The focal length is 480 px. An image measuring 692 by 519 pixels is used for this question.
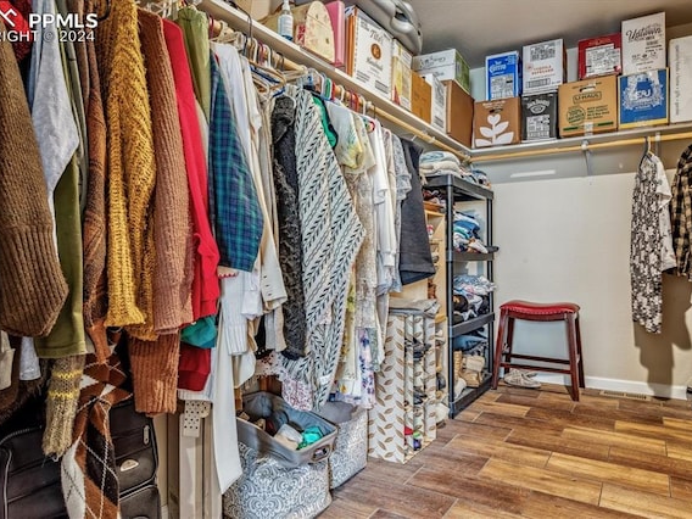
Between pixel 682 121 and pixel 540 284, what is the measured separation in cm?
132

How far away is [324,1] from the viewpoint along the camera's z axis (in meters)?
2.21

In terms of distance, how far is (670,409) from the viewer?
2.84m

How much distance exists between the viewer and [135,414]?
117 centimetres

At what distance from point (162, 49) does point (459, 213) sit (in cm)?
244

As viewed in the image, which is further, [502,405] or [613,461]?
[502,405]

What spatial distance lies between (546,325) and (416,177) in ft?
6.51

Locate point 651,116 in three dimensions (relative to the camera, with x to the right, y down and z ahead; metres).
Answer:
(1.80, -0.84, 2.87)

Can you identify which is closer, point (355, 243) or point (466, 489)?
point (355, 243)

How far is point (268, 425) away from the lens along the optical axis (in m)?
1.79

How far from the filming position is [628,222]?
10.6 feet

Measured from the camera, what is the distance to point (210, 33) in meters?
1.44

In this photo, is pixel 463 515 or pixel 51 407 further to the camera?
pixel 463 515

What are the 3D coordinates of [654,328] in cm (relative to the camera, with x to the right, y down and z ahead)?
(182, 41, 288)

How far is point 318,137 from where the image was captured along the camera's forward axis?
145cm

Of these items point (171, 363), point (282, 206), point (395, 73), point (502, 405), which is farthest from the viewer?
point (502, 405)

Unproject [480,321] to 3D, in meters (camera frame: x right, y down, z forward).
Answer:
(0.85, 0.39, 3.08)

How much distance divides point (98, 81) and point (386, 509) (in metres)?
1.59

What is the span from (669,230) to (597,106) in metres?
0.87

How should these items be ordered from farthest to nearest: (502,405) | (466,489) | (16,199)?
(502,405) → (466,489) → (16,199)

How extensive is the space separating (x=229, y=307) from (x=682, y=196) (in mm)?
2783

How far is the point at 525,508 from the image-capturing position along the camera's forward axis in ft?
5.67

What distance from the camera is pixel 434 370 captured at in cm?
233
